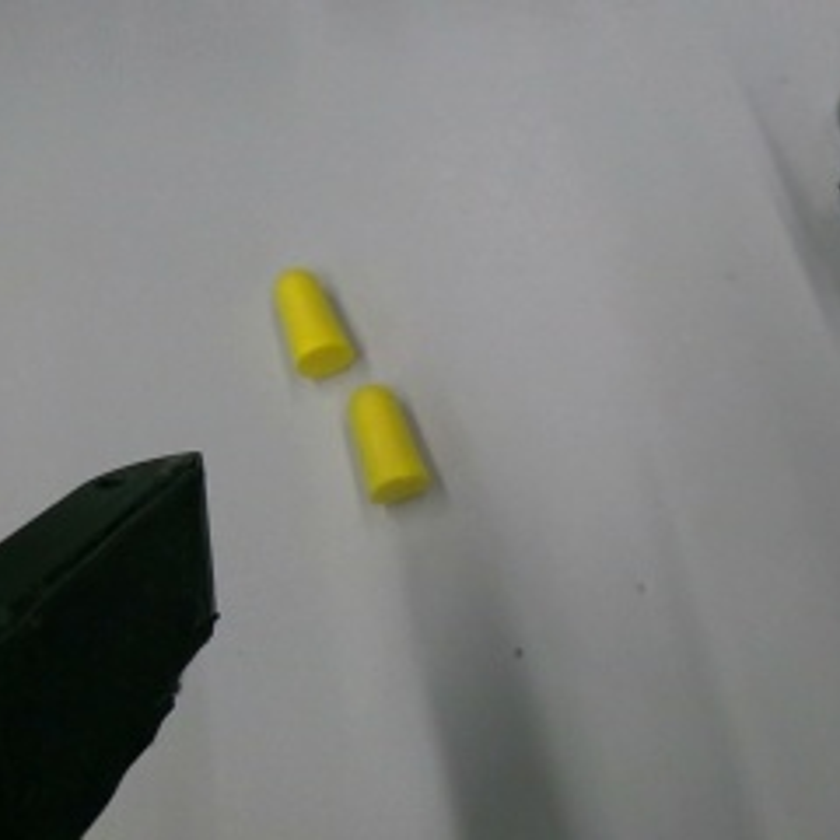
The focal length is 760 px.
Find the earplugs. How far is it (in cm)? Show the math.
Position in the image: (390, 449)
Edges: (360, 391), (407, 500)
Apparent span = sqrt((407 - 360)**2 + (500 - 391)**2) = 119 px
Actual span ~ 2.5 cm
Distance from the camera = focal length * actual span / apparent span = 760 * 2.5 / 119 = 16.0 cm
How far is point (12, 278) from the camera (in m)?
0.182
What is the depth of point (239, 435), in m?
0.166
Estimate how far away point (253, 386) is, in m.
0.170
